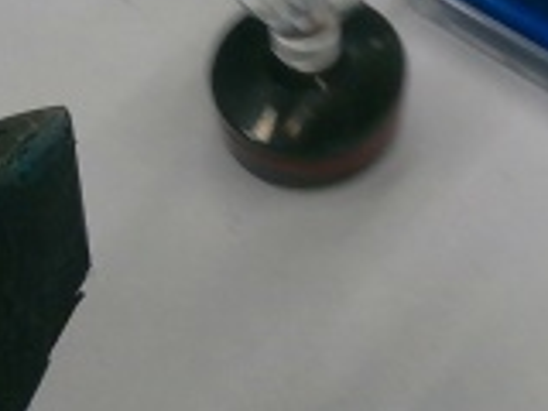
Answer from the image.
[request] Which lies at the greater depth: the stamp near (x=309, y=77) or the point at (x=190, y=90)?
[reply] The point at (x=190, y=90).
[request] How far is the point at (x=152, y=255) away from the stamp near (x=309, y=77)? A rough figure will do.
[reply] Around 62 mm.
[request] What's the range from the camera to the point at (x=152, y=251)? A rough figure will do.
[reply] Around 199 mm.
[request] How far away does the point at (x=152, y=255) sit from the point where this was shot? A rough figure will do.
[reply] Around 198 mm.
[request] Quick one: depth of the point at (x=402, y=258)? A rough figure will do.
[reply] Around 192 mm.
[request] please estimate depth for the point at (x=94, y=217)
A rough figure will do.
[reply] Around 205 mm.
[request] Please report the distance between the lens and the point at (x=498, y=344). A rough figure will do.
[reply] Around 180 mm.
